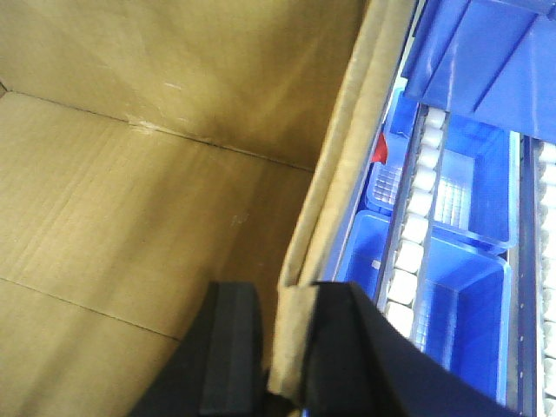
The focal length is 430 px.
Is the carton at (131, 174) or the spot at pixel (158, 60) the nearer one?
The spot at pixel (158, 60).

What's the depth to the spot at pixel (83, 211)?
0.33 meters.

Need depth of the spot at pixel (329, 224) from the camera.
0.11 meters.

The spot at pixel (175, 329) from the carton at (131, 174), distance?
0.13 meters.

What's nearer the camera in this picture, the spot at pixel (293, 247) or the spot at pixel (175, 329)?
The spot at pixel (293, 247).

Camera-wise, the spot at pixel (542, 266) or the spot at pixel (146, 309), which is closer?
The spot at pixel (146, 309).

